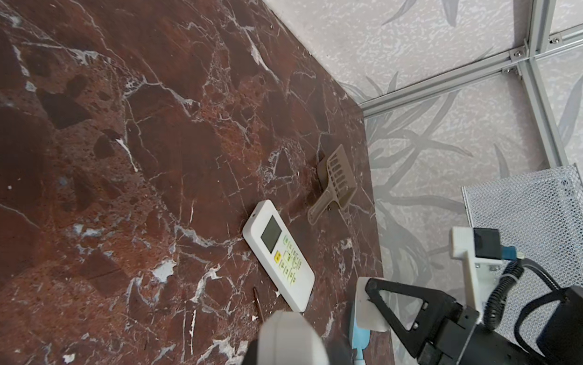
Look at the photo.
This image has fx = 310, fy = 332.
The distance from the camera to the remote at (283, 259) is 36.9 cm.
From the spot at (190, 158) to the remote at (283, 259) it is 15.2 cm.
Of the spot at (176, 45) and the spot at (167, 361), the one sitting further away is the spot at (176, 45).
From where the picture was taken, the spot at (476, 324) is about 30.0 cm away.
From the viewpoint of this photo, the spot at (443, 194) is 72.4 cm away.
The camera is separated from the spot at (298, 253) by 40.1 cm.
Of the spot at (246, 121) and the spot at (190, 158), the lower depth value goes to the spot at (190, 158).
